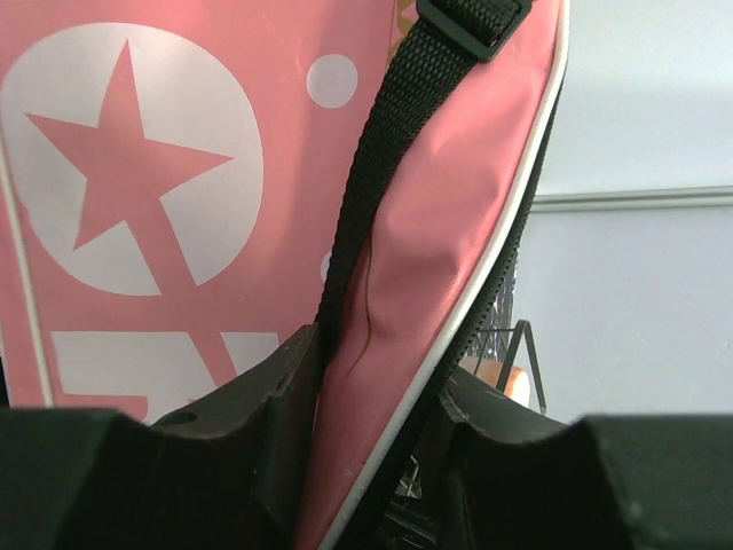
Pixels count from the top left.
delta depth the point at column 694, row 45 vs the point at column 536, row 24? Answer in a sentence. -> The depth gap between the point at column 536, row 24 and the farther point at column 694, row 45 is 14.6 inches.
The point at column 703, row 274: more than 60 inches from the lens or not? (Y/N) -> N.
I'm wondering how far the point at column 164, row 399 is from the point at column 536, row 24. Answer in a sentence. -> As the crow flies, the point at column 536, row 24 to the point at column 164, row 399 is 7.0 inches.
Need depth of the point at column 251, row 339 from the camera. Answer in a sentence. -> As far as I can tell, the point at column 251, row 339 is 7.2 inches from the camera.
Out of the point at column 391, row 128 and the point at column 230, row 320, which one is the farther away? Answer in a sentence. -> In this photo, of the point at column 391, row 128 and the point at column 230, row 320, the more distant one is the point at column 230, row 320.
Looking at this photo, what's the depth of the point at column 164, row 399? Answer in a sentence. -> The depth of the point at column 164, row 399 is 7.0 inches.
